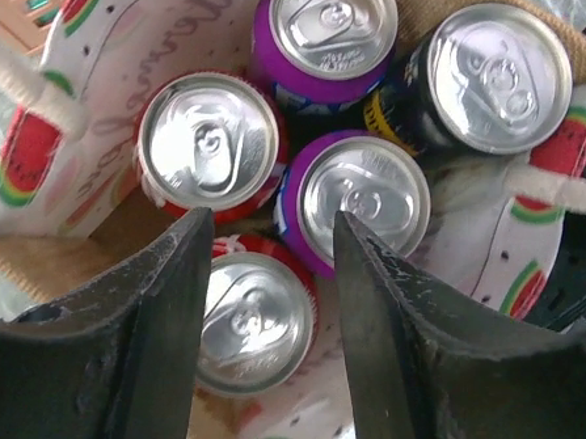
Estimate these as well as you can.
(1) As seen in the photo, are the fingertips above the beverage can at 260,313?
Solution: yes
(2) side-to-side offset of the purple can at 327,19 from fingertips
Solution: right by 1.8cm
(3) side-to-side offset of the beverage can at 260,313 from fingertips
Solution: left by 0.8cm
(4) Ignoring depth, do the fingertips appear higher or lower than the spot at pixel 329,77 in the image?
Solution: lower
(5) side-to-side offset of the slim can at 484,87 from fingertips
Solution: right by 7.1cm
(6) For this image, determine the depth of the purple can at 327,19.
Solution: 21.0cm
